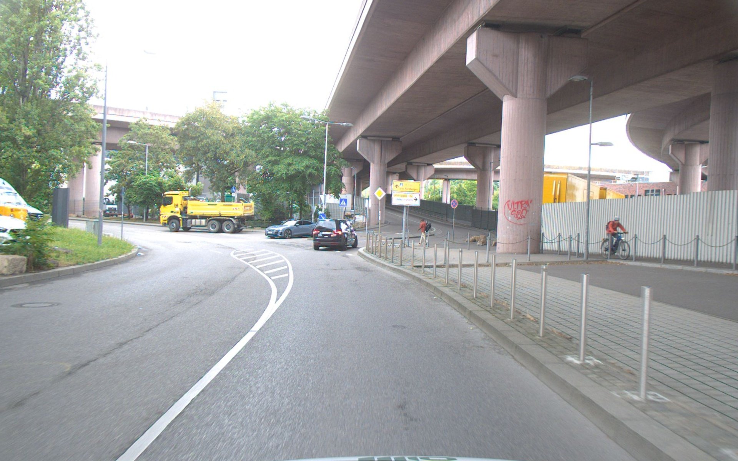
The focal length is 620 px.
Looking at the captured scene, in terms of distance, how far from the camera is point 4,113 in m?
46.0

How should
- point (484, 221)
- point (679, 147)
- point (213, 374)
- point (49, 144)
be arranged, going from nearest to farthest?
point (213, 374), point (49, 144), point (679, 147), point (484, 221)

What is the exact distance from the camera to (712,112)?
32.5 meters

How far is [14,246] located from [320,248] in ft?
68.4

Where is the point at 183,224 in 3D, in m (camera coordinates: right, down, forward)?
(-16.68, -0.22, 53.91)

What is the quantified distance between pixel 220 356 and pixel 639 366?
476cm

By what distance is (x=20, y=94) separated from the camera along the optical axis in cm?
4777

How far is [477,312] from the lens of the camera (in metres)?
10.6

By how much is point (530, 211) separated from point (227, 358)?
22.7m

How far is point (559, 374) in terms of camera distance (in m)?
6.17

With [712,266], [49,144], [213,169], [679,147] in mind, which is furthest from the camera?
[213,169]

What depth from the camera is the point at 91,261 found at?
66.1ft

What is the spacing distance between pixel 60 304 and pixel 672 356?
1018 cm

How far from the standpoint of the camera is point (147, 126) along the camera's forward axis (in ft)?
236

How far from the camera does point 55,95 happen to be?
45.6m

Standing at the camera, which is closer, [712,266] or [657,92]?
[712,266]

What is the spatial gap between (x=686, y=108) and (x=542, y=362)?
191ft

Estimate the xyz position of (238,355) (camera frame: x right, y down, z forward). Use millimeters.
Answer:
(-1611, 1454, 7346)

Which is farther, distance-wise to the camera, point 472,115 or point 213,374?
point 472,115

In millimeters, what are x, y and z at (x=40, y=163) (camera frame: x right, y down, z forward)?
(-26854, -4885, 49800)

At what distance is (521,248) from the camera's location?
92.0ft

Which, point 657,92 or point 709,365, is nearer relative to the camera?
point 709,365

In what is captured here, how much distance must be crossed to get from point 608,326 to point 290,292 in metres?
7.24
